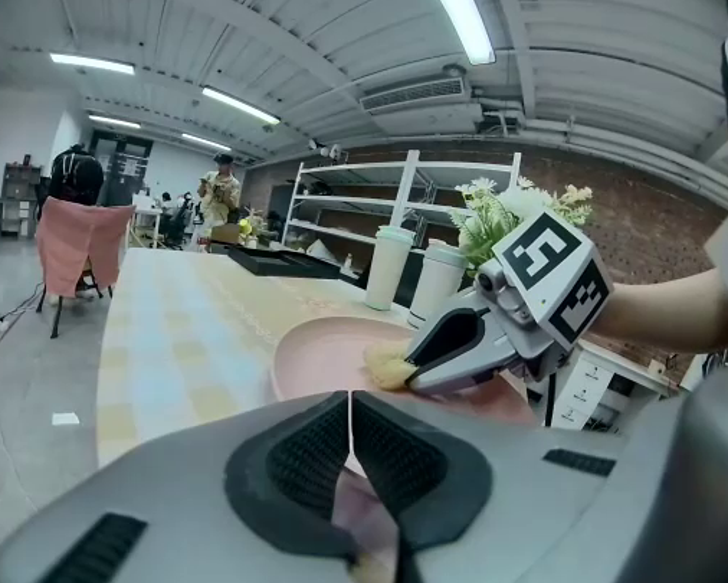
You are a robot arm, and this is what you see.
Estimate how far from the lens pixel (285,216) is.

408.6 cm.

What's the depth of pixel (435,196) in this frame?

248.9 cm.

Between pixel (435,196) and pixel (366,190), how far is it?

112.5 cm.

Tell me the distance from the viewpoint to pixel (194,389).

13.3 cm.

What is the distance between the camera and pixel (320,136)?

372.5 cm.

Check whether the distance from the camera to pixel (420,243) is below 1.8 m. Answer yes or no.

No.

